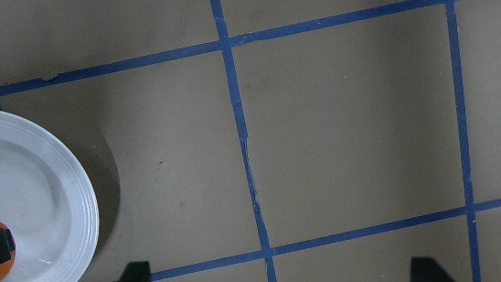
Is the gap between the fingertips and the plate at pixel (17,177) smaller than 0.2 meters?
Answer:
No
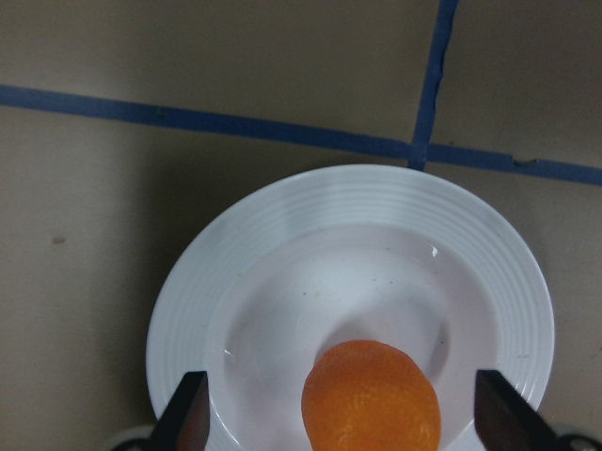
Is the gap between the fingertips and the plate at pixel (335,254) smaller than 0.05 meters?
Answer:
No
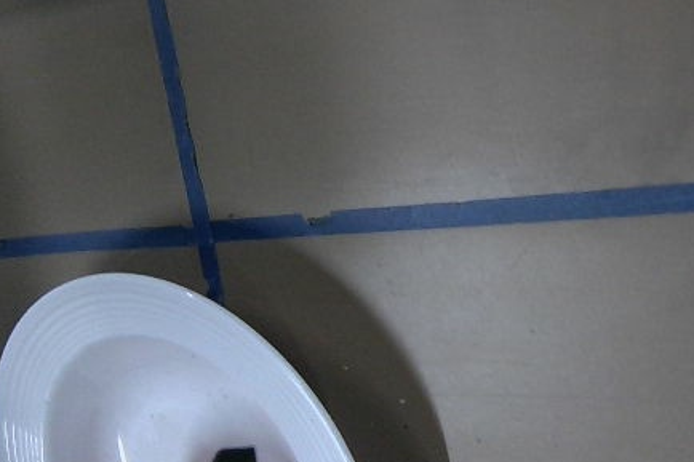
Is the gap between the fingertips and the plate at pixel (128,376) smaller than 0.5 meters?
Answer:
Yes
